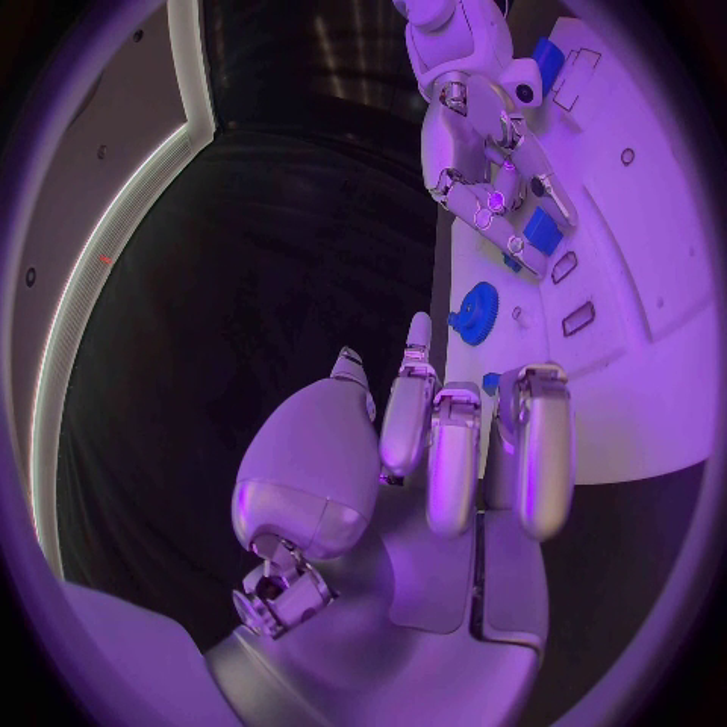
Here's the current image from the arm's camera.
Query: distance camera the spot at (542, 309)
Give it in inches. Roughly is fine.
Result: About 5 in
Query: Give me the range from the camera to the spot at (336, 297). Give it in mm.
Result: About 664 mm
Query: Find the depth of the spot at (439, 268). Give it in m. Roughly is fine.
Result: About 0.39 m
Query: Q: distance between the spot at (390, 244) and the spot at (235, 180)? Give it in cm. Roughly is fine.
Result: About 81 cm
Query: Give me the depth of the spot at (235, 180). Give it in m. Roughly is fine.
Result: About 0.73 m
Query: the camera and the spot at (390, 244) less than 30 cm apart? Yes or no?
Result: No
